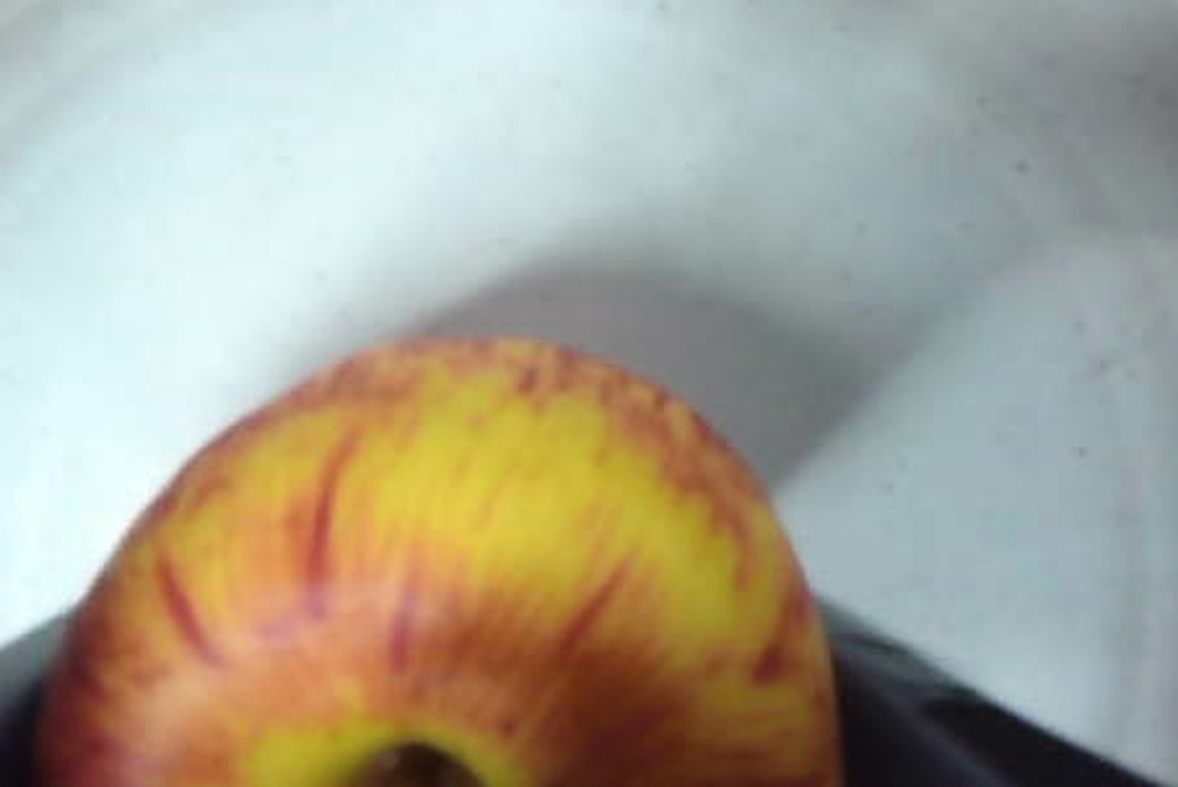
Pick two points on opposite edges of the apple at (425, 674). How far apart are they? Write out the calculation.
True span ≈ 6.2 cm
Opposite edges: (53, 674), (831, 674)
Apparent span = 831 - 53 = 778 px
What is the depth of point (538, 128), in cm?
13.3
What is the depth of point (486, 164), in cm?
13.5
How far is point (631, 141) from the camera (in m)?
0.132
